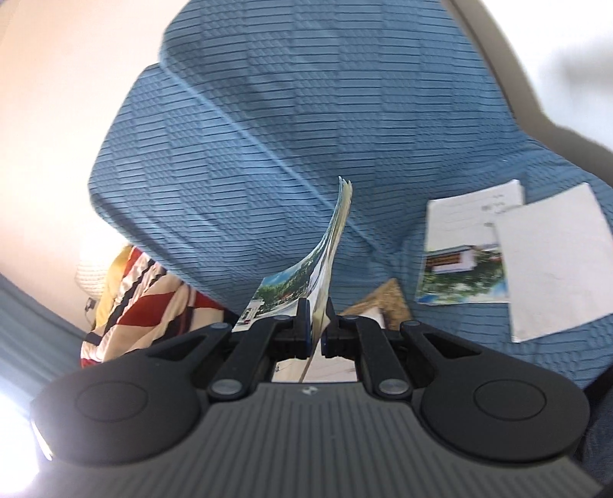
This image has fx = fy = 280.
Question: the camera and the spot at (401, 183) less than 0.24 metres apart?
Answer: No

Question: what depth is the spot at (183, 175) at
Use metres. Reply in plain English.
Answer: Looks like 0.442 metres.

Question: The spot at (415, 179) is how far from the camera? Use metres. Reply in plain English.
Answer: Close to 0.447 metres.

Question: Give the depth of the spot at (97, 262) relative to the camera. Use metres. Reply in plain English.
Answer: It's about 1.693 metres away.

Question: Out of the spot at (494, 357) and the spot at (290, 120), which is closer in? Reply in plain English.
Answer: The spot at (494, 357) is closest.

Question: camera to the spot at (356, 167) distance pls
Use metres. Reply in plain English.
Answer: Roughly 0.417 metres.

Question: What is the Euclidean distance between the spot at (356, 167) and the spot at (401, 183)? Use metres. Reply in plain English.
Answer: Somewhere around 0.089 metres.

